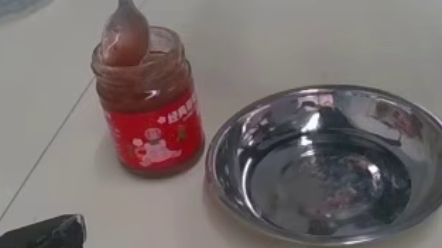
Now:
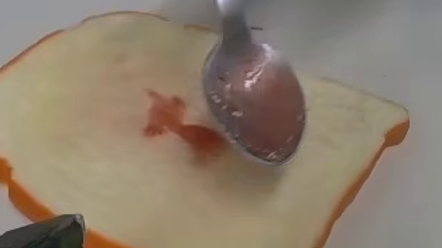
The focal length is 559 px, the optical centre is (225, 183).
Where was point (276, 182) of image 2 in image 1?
out of view
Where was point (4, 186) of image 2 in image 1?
out of view
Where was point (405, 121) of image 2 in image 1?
out of view
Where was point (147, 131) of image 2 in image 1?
out of view
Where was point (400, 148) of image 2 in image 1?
out of view
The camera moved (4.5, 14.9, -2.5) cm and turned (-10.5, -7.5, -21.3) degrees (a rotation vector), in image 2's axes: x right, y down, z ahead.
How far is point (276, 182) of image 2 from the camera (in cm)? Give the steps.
In image 1: out of view, so can't triangulate
Depth by eye ≈ 18.2 cm
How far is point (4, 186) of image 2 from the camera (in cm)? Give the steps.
In image 1: out of view, so can't triangulate
Depth by eye ≈ 19.0 cm
